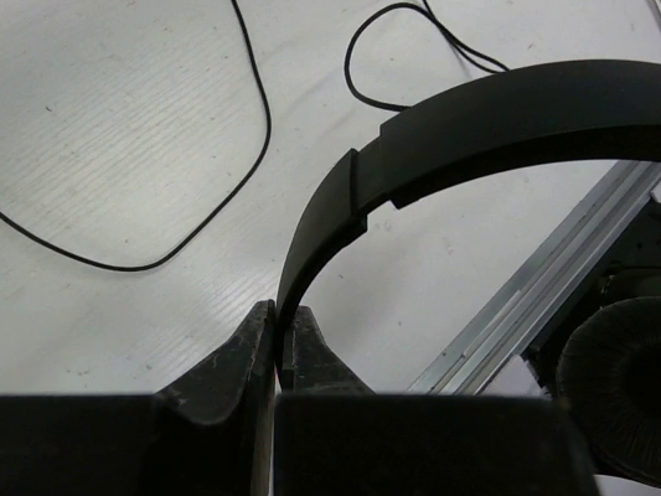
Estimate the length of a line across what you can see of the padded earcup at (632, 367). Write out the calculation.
Real size ≈ 6.3 cm
Edges: (632, 299), (632, 478)
Apparent size = 478 − 299 = 179 px
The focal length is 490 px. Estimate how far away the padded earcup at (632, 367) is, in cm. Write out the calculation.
Depth = focal length × real size / apparent size = 490 × 6.3 / 179 = 17.2 cm
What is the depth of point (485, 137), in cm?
8.3
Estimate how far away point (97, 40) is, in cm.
26.2
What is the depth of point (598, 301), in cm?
40.2
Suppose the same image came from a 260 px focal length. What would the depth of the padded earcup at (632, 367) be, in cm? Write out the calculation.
Depth = focal length × real size / apparent size = 260 × 6.3 / 179 = 9.2 cm
